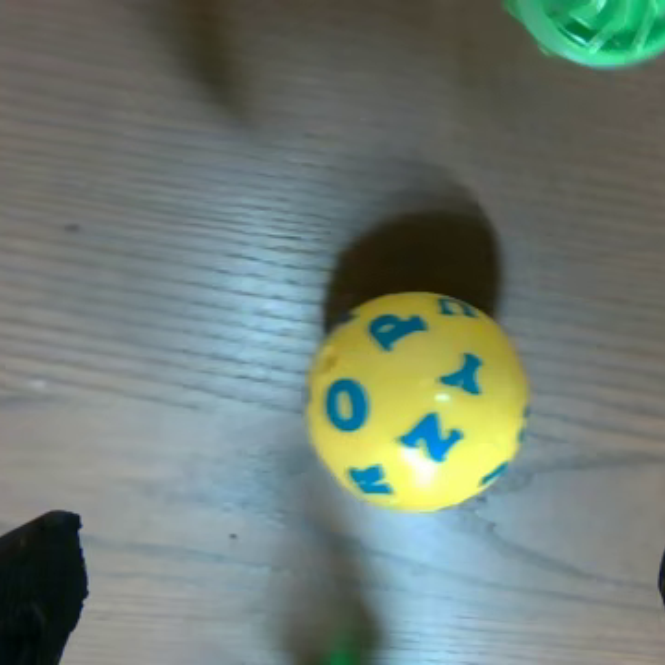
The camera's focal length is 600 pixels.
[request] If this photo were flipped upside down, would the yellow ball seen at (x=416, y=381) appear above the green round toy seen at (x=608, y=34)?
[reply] Yes.
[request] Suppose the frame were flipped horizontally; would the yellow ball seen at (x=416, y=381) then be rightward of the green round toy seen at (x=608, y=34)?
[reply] Yes.
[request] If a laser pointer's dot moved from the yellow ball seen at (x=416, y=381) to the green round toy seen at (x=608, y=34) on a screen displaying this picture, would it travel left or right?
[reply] Right.
